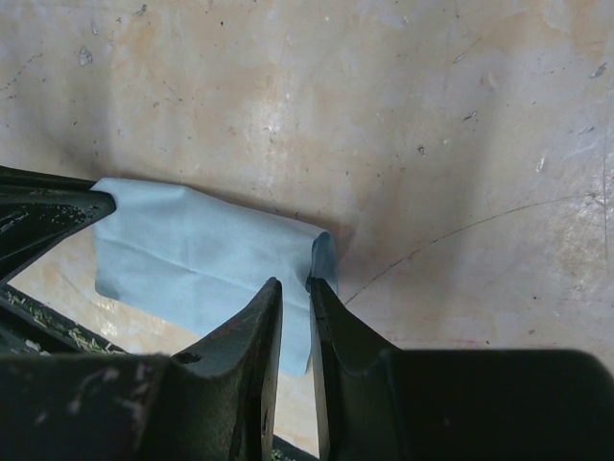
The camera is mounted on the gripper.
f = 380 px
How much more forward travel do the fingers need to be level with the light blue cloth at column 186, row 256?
roughly 2.7 cm

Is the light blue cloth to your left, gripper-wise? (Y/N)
Y

